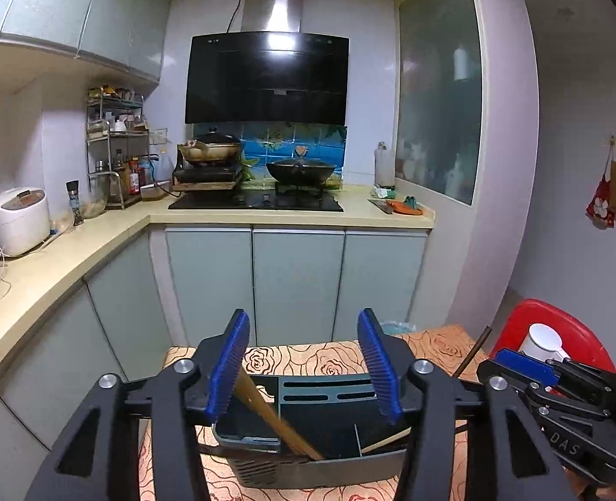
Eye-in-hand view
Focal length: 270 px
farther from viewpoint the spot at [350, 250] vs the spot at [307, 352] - the spot at [350, 250]
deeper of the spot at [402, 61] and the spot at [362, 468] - the spot at [402, 61]
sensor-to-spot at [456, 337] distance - 52.8 centimetres
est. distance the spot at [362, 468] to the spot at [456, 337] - 42.9 centimetres
